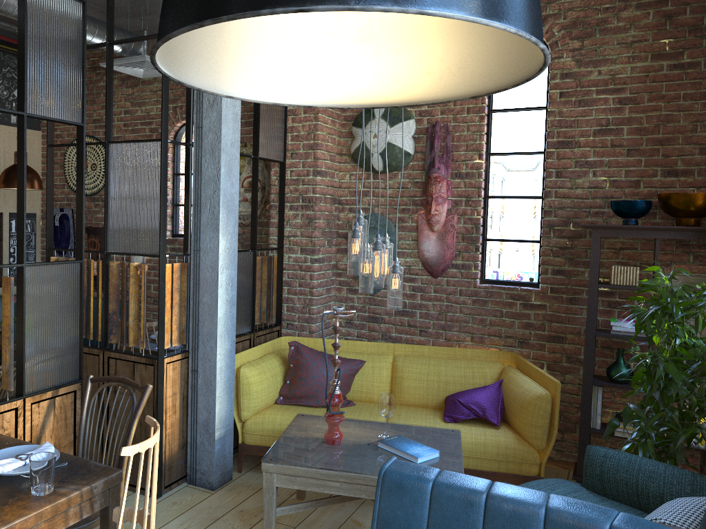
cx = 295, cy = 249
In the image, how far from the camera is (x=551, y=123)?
4.10 metres

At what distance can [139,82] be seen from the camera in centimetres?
584

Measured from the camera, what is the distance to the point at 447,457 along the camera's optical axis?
9.78ft

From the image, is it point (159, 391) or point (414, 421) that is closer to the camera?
point (159, 391)

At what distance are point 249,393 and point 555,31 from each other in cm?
313

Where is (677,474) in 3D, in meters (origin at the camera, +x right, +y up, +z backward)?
(1.55, -0.92, -2.46)

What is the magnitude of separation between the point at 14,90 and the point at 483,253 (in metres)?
4.92

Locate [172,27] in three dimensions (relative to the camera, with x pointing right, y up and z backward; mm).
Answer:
(-142, 255, -700)

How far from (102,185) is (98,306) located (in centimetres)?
263

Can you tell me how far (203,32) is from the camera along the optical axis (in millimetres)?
956

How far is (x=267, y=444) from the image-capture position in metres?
3.88

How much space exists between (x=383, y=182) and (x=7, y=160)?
3.93 meters

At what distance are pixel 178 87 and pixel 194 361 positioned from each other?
9.64 feet

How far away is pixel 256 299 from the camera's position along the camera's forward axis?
4449mm

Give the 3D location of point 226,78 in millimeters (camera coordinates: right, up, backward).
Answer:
(-116, 286, -1016)

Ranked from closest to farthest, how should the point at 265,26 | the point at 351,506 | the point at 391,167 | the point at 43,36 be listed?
the point at 265,26
the point at 43,36
the point at 351,506
the point at 391,167

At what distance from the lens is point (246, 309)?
14.2 feet

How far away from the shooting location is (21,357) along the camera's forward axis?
271 centimetres

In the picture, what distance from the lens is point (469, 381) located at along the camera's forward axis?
4.13 metres

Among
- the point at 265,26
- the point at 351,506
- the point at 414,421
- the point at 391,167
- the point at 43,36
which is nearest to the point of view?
the point at 265,26

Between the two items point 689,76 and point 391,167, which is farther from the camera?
point 391,167

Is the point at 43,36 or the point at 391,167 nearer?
the point at 43,36

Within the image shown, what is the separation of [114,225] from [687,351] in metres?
3.06
